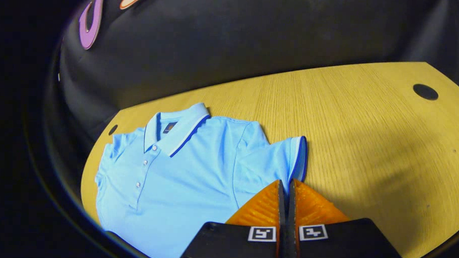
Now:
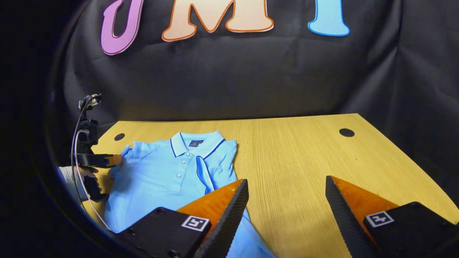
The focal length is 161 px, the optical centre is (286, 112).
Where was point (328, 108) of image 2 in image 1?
[384, 53]
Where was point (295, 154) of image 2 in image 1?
[336, 145]
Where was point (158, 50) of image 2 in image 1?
[122, 21]
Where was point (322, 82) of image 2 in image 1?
[369, 10]
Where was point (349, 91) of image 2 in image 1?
[410, 30]
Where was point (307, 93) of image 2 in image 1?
[348, 27]
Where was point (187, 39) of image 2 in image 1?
out of view
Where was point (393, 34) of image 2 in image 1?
out of view
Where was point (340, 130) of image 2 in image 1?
[414, 87]
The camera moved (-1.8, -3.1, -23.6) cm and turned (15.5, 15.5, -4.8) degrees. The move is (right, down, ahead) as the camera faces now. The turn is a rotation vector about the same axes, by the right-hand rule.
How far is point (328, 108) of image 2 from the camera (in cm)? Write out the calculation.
Match in image 1: (384, 53)
Lens distortion: too large to triangulate
Depth by eye: about 63.2 cm
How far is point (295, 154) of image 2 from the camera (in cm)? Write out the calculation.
Match in image 1: (336, 145)
Lens distortion: too large to triangulate
Depth by eye: about 39.9 cm
